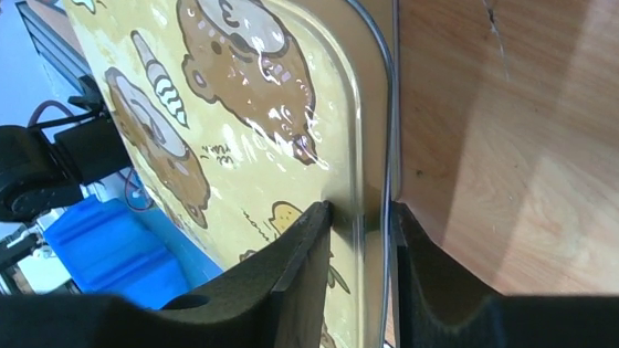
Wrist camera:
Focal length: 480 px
Fingertips: closer than 14 centimetres to the lid at (235, 50)?
yep

